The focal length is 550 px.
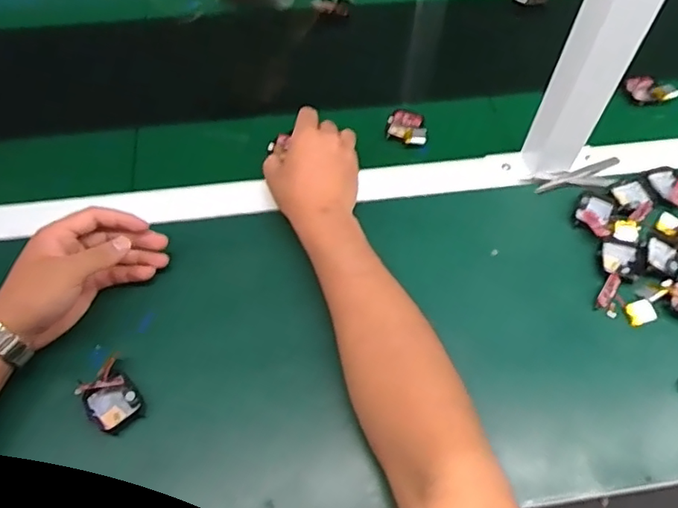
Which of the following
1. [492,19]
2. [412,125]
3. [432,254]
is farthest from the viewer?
[492,19]

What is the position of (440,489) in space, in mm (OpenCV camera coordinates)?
(63, 146, 338)

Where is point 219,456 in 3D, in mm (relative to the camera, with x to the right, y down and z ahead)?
(-94, 159, 430)

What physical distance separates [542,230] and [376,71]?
1.756 feet

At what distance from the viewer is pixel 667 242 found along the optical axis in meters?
0.521

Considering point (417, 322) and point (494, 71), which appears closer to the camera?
point (417, 322)

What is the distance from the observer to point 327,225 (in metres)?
0.471

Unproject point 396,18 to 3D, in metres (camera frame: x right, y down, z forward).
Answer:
(0.095, -0.387, 0.896)

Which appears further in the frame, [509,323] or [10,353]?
[509,323]

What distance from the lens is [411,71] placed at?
96.1cm

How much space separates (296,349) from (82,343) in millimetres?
182

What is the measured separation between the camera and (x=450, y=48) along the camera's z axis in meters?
0.926

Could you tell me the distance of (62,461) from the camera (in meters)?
0.412

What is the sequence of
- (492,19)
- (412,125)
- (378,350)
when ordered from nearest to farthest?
(378,350)
(412,125)
(492,19)

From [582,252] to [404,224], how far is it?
0.169 metres

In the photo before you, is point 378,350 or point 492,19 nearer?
point 378,350

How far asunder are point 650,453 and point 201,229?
42.6 centimetres

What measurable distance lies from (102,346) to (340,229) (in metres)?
0.225

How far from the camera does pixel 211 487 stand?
0.421 meters

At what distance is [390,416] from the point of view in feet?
1.264

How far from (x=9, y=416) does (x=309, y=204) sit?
294 mm

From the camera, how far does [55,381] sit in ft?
1.461

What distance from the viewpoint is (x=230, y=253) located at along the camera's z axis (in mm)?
509
